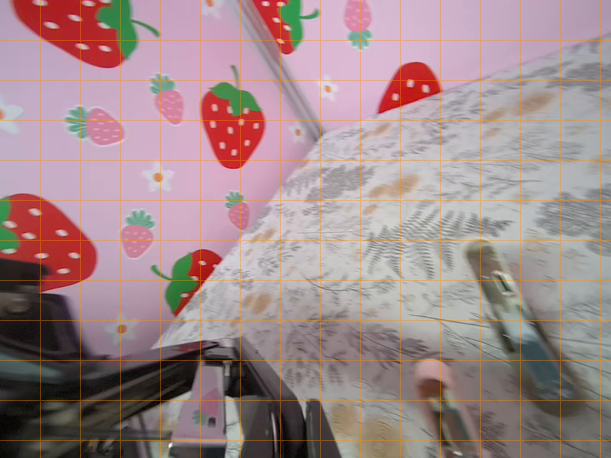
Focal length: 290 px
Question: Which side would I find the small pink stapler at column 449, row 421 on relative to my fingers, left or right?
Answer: right

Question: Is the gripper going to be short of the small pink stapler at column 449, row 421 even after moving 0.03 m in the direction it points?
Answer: yep

